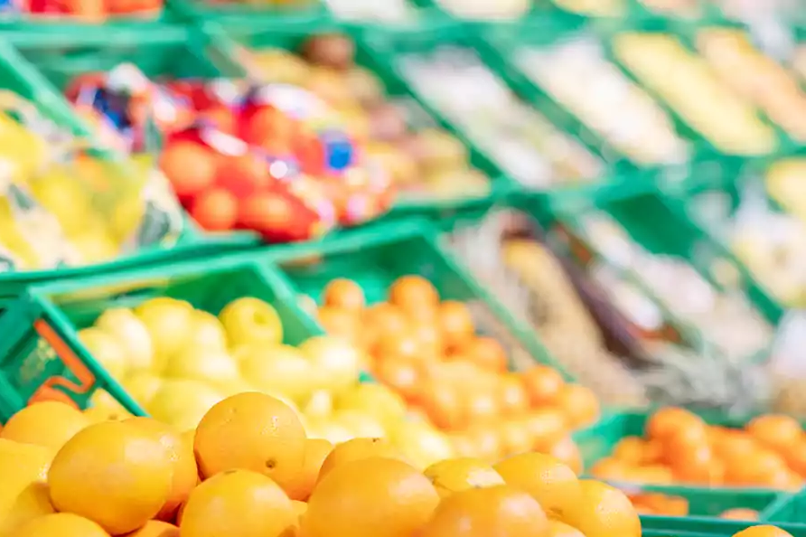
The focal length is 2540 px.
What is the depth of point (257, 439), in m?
1.78
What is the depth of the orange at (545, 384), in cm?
322.9
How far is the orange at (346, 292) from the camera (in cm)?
328.7
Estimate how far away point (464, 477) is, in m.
1.75
